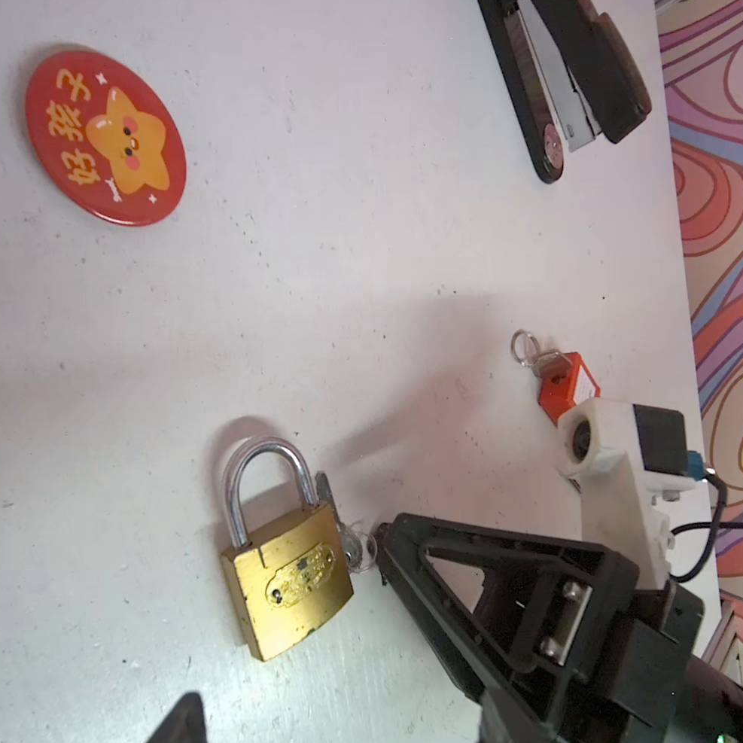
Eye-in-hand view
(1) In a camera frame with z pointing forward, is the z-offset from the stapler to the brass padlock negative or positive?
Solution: negative
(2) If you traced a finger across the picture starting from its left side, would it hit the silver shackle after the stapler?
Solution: no
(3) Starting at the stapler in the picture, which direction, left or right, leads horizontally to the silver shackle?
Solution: left
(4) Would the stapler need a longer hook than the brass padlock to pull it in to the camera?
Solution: yes
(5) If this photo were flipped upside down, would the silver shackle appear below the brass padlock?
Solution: yes
